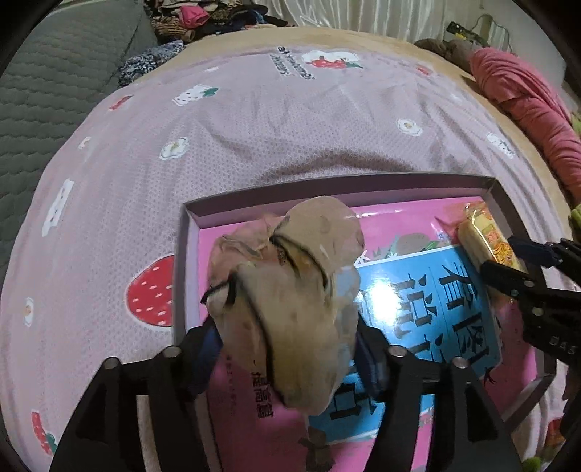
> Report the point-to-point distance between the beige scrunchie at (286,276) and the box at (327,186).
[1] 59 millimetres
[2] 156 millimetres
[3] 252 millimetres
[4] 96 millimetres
4
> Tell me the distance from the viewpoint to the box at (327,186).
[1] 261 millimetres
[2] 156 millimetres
2
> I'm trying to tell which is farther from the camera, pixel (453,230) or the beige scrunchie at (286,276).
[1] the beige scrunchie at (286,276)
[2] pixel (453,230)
2
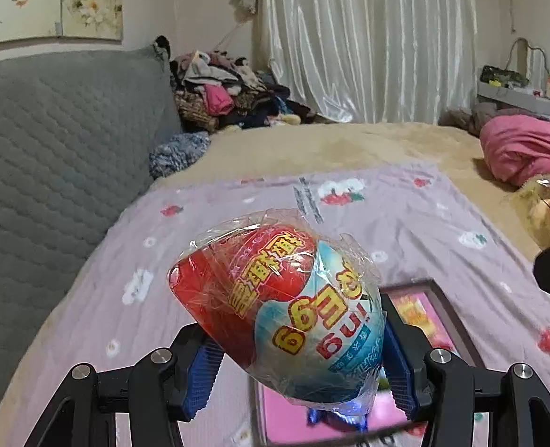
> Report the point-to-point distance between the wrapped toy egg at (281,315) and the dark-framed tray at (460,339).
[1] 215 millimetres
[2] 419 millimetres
2
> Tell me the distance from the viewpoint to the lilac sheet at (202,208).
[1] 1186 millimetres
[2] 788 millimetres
2
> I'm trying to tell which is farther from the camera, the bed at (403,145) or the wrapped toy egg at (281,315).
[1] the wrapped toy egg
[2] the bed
2
